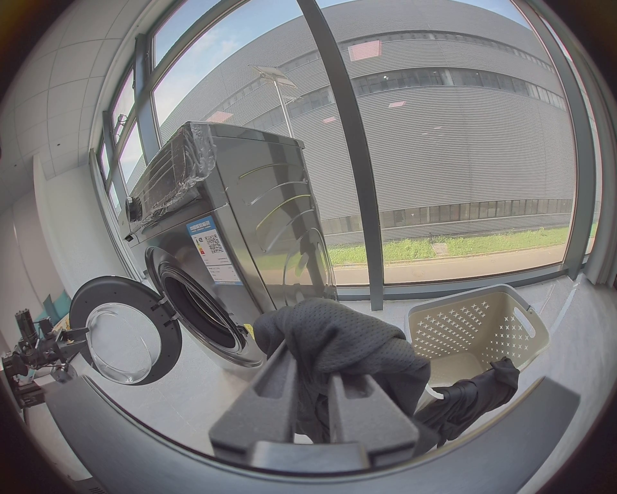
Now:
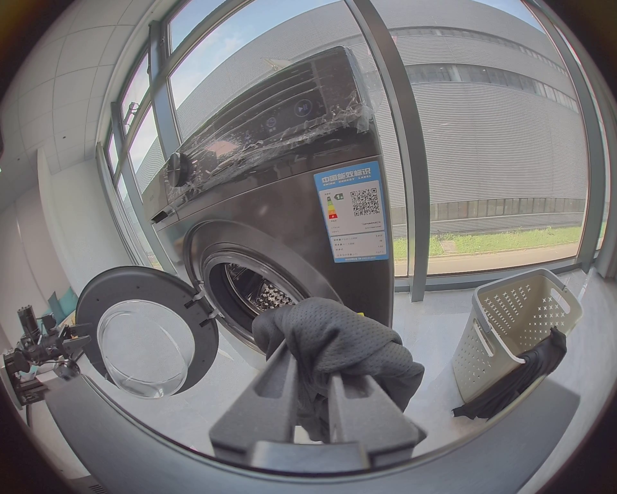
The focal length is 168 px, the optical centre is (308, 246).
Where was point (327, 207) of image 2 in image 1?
[198, 246]
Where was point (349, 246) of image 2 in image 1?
[218, 273]
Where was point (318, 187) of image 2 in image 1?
[190, 233]
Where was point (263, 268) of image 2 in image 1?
[190, 284]
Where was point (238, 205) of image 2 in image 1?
[162, 239]
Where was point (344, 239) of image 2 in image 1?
[213, 268]
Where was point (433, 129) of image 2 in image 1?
[387, 138]
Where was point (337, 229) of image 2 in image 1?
[207, 261]
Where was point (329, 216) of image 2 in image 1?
[200, 252]
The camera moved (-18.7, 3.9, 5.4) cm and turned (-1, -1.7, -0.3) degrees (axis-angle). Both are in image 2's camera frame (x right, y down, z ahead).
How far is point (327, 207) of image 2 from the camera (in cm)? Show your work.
Same point in image 1: (198, 246)
Lens distortion: too large to triangulate
Depth ~ 18.4 cm
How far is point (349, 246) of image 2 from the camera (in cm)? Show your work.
Same point in image 1: (218, 273)
Lens distortion: too large to triangulate
Depth ~ 19.9 cm
